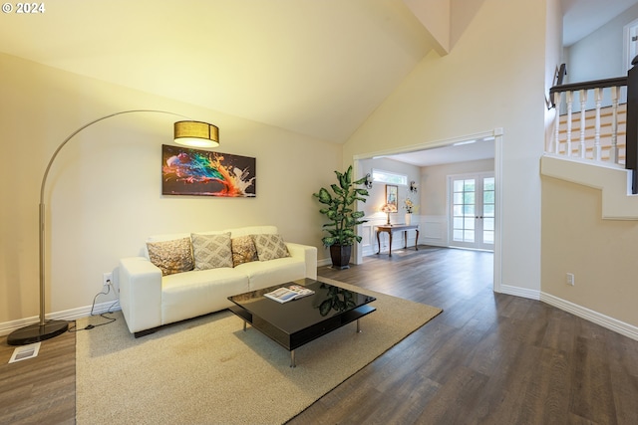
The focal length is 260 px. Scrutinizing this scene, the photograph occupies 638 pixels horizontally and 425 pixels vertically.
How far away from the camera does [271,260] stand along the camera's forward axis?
135 inches

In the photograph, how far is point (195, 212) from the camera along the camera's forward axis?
346 centimetres

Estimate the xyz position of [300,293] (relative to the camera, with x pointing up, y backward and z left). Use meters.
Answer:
(-0.77, -2.43, 0.17)

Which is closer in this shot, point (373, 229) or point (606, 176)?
point (606, 176)

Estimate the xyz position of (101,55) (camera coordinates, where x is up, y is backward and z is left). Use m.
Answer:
(1.56, -2.54, 2.16)

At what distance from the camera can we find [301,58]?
3.32m

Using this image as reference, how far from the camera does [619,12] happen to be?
4105mm

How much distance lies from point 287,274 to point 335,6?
10.6 feet

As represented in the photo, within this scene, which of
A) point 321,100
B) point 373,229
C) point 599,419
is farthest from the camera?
point 373,229

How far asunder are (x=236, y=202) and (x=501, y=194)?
12.2 ft

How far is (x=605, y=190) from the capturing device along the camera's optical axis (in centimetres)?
249

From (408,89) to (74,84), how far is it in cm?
448

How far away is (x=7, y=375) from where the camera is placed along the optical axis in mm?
1784

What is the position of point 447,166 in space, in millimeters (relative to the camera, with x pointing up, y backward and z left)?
(1365, -7621, -3814)

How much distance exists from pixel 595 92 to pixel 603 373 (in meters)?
2.81

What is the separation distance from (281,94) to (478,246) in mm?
6416

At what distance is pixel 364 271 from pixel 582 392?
125 inches

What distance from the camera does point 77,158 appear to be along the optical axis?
2.67 m

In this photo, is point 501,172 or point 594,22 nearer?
point 501,172

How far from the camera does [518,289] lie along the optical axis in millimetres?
3307

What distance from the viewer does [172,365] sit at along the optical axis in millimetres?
1903

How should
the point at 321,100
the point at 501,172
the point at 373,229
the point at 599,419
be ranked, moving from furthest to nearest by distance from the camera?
the point at 373,229, the point at 321,100, the point at 501,172, the point at 599,419

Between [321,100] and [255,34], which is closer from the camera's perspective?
[255,34]
